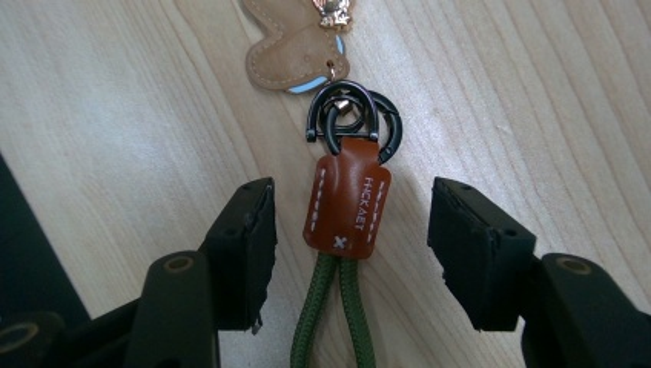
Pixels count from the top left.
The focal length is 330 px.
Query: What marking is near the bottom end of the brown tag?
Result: There is a small pale X-shaped stitch near its bottom end.
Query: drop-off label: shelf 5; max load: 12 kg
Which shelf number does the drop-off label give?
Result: The drop-off label gives shelf 5.
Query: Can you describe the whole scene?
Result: A keychain with a brown tag, dark metal rings and a green cord lies on a pale wood-grain surface, with a tan charm at the top of the view. The two black jaws of a gripper are open on either side of the tag.
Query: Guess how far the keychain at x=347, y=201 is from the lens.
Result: approx. 11.1 centimeters
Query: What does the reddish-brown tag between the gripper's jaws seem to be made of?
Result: Leather or imitation leather
